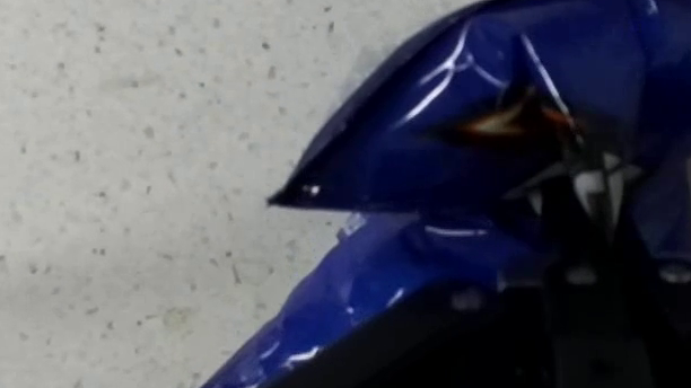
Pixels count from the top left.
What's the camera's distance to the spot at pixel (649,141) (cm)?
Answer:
14.4
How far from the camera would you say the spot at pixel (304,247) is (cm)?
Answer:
24.0
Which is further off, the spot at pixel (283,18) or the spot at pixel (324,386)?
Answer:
spot at pixel (283,18)
